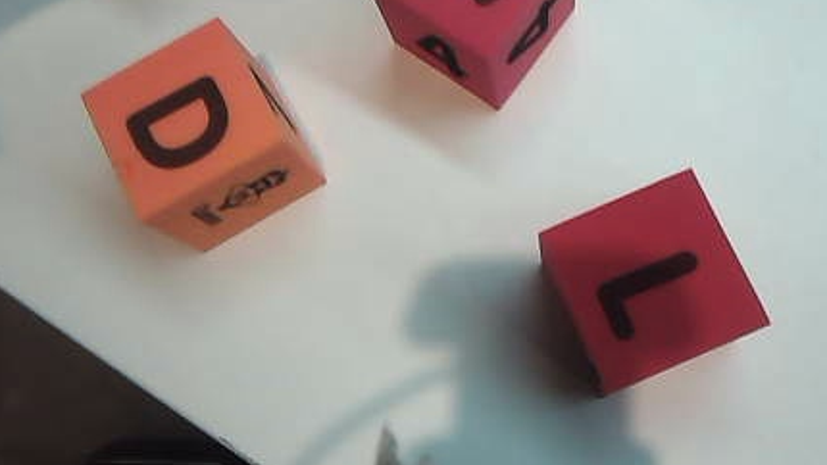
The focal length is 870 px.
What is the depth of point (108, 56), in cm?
34.4
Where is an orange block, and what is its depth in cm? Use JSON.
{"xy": [208, 156], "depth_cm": 27.5}
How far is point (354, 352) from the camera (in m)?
0.304
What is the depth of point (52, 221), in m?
0.326
